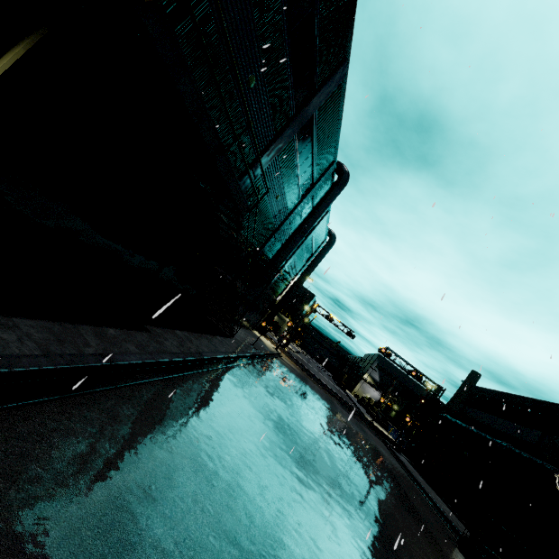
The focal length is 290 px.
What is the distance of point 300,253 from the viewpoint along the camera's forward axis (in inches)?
1259

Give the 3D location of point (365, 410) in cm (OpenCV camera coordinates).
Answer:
(1801, 2728, 6002)

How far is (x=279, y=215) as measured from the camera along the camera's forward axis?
66.5ft

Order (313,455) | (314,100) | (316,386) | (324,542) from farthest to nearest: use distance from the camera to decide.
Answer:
(316,386) → (314,100) → (313,455) → (324,542)

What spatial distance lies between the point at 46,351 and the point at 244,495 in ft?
14.5

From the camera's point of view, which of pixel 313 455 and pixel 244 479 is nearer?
pixel 244 479

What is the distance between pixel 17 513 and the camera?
109 inches

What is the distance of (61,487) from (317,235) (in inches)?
1245

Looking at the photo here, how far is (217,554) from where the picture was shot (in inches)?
156

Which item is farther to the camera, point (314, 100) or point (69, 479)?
point (314, 100)

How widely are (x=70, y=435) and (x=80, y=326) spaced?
112 inches

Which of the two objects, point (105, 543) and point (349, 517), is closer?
point (105, 543)

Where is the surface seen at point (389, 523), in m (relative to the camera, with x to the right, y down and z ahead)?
(3.89, 8.56, 10.11)

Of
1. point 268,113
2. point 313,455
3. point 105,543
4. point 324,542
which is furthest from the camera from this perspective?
point 268,113

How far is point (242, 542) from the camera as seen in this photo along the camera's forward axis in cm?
449

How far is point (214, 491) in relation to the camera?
5.04 meters

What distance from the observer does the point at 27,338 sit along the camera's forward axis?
4.65m

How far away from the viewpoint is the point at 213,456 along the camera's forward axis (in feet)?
19.6

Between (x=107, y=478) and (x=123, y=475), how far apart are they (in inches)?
9.8

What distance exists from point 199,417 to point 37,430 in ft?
12.5

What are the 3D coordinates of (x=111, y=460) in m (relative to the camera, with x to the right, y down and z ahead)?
(-2.37, 2.55, 4.09)

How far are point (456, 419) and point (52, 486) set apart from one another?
37.2 meters

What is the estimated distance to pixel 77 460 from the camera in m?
3.73
